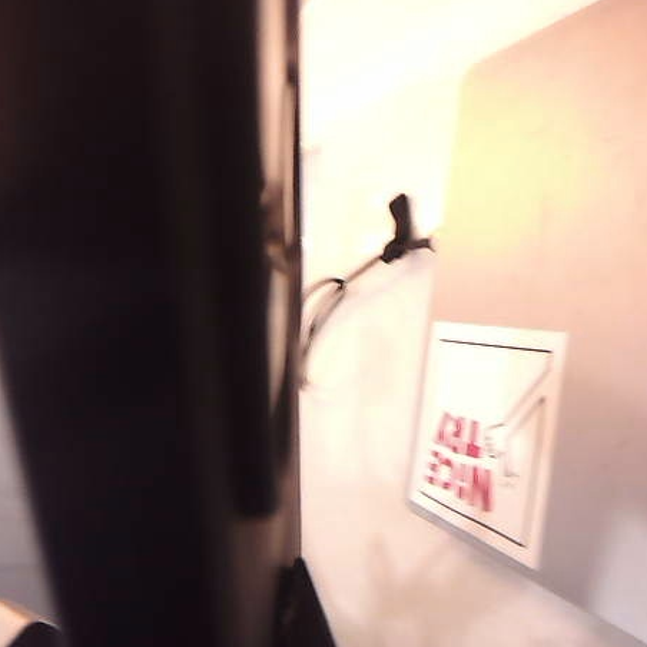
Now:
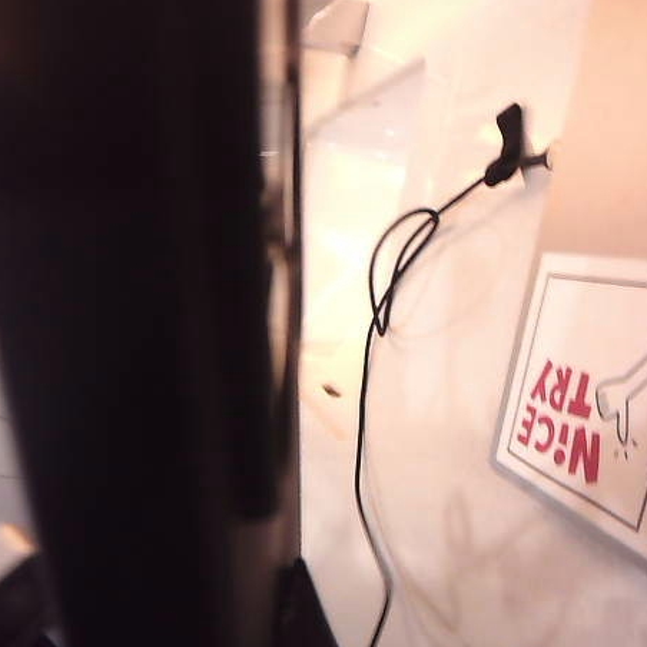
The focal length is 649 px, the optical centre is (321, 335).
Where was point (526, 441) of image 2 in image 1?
[432, 481]
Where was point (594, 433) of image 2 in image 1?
[485, 469]
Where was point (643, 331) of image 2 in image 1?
[514, 385]
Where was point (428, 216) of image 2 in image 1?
[337, 285]
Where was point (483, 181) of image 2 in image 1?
[381, 257]
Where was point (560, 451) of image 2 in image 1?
[460, 487]
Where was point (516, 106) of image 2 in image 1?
[403, 196]
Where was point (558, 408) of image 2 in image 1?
[457, 451]
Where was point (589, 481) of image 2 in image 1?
[484, 510]
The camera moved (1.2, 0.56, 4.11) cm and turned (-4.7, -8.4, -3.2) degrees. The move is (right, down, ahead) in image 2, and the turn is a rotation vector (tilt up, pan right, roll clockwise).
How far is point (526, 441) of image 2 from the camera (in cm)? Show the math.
Same point in image 1: (432, 481)
Lens distortion: small
Without the rotation = (432, 481) rotated by (4.7, 8.4, 3.2) degrees = (523, 439)
Shift in x = 523 - 526 = -3 px, too small to triangulate
Depth ~ 26.4 cm
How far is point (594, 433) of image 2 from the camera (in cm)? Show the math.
Same point in image 1: (485, 469)
Lens distortion: small
Without the rotation = (485, 469) rotated by (4.7, 8.4, 3.2) degrees = (581, 431)
Shift in x = 581 - 594 = -13 px
Pixels from centre = 581 - 321 = 260 px
Depth = (focal length * move right - pixels from centre * move ahead) / shift = (649 * 1.2 - 260 * 4.11) / (-13) = (778.8 - 1068.6) / (-13) = -289.8 / (-13) = 22.3 cm
